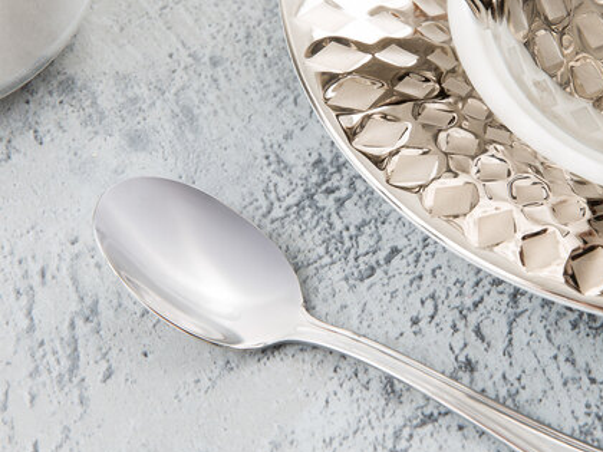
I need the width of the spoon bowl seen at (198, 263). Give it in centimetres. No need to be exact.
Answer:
2cm
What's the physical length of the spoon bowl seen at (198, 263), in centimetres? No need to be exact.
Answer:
4cm
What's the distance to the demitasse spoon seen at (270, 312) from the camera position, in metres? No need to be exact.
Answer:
0.27m
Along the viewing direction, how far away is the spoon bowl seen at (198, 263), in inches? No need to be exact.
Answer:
11in
